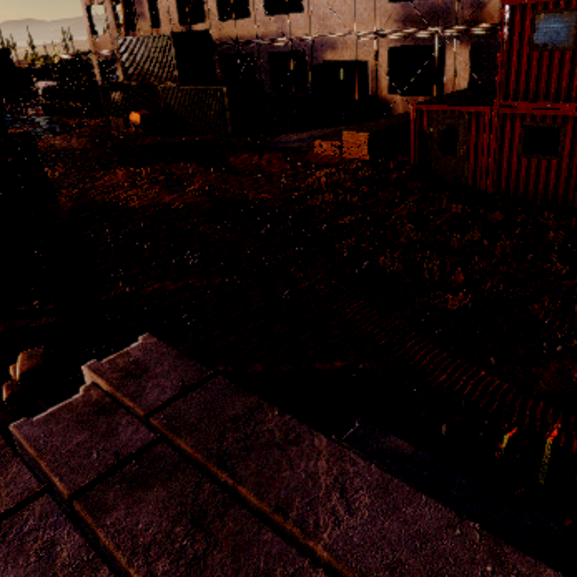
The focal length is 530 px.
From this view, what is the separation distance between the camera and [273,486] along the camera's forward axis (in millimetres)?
2803

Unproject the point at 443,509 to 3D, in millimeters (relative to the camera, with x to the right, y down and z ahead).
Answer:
(727, 1037, 2608)

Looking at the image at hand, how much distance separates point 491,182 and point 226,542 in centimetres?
1448

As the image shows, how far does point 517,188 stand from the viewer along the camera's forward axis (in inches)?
578

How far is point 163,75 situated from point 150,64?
4.42ft

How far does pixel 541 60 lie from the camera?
42.7ft

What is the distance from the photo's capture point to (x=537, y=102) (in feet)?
44.1

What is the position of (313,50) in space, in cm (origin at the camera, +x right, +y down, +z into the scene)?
(127, -1248, 2707)

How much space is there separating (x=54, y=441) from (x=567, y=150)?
45.7 ft

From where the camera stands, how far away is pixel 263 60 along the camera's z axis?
29.7m

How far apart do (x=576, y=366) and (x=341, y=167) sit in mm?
13016

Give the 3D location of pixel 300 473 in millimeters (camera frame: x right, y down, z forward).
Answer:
(56, 961, 2870)

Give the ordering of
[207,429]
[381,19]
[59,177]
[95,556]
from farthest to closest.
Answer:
[381,19], [59,177], [207,429], [95,556]

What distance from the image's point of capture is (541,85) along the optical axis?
43.4 ft

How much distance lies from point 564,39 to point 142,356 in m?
13.1

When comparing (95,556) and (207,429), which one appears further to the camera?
(207,429)

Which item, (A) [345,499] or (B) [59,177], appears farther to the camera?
(B) [59,177]

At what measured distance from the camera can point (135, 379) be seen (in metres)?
3.71

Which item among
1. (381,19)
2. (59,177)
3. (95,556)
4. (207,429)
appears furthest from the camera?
(381,19)

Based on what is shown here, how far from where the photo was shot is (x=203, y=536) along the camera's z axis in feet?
8.44

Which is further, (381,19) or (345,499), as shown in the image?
(381,19)

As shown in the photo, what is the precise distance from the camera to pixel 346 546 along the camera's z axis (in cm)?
248

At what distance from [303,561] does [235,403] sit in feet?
3.83
